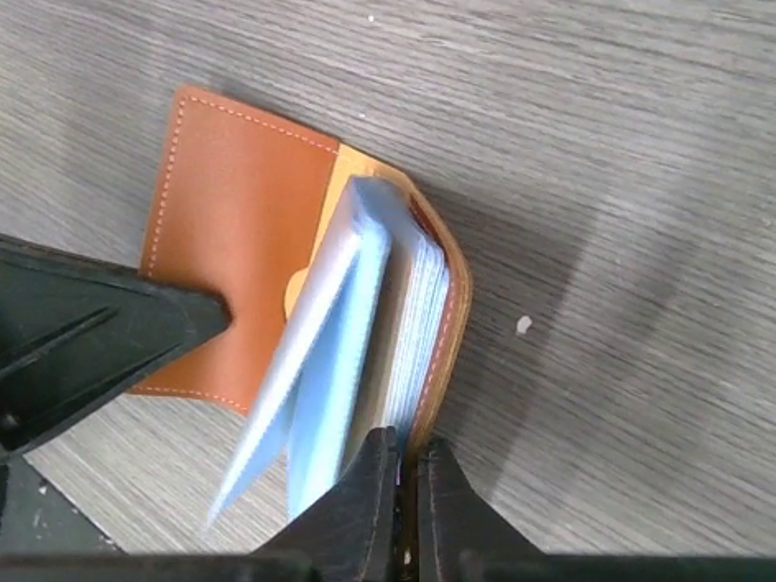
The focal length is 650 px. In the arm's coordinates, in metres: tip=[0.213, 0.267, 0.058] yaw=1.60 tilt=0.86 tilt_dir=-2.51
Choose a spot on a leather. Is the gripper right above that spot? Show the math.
Leather: pixel (250, 183)
Going straight down, the gripper lands at: (492, 411)
Error right in the image ~ -0.080 m
Error up in the image ~ 0.065 m
Image right, in the arm's axes = (cos(yaw), sin(yaw)) = (cos(1.60), sin(1.60)) = (-0.029, 1.000)
Image up, in the arm's axes = (-sin(yaw), cos(yaw)) = (-1.000, -0.029)
Move = error right * image right + error up * image up = -0.080 * (-0.029, 1.000) + 0.065 * (-1.000, -0.029) = (-0.063, -0.082) m
New position = tip + move = (0.213, 0.267) + (-0.063, -0.082) = (0.150, 0.185) m
Distance to move = sqrt((-0.063)**2 + (-0.082)**2) = 0.103 m
Lined up (within 0.02 m)? 0.103 >= 0.02, so no
